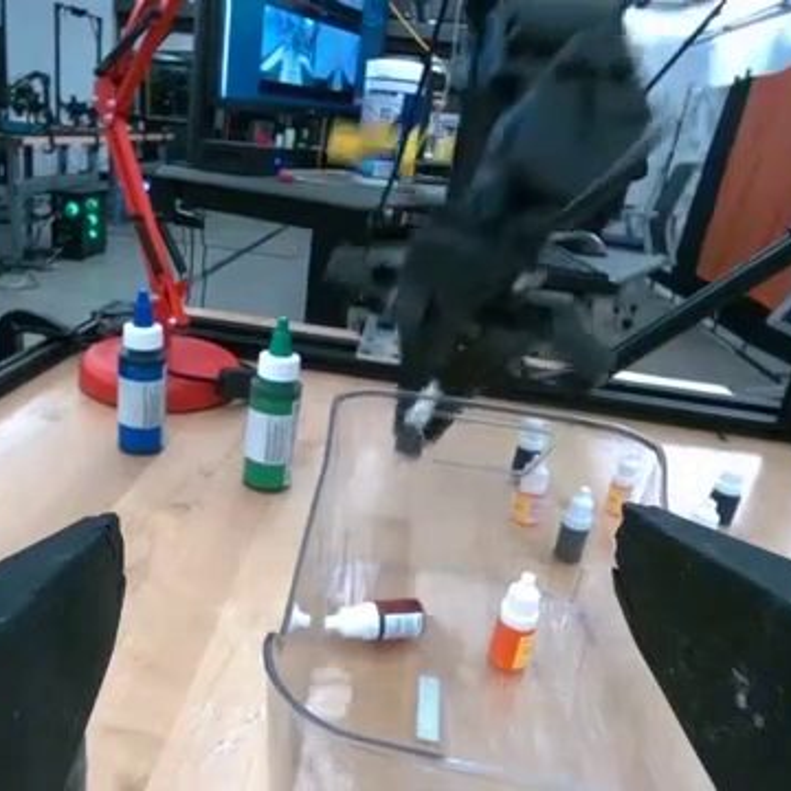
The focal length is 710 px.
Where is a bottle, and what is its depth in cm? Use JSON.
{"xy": [275, 394], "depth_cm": 46.4}
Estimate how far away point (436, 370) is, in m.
0.413
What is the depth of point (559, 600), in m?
0.397
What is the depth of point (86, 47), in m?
3.955
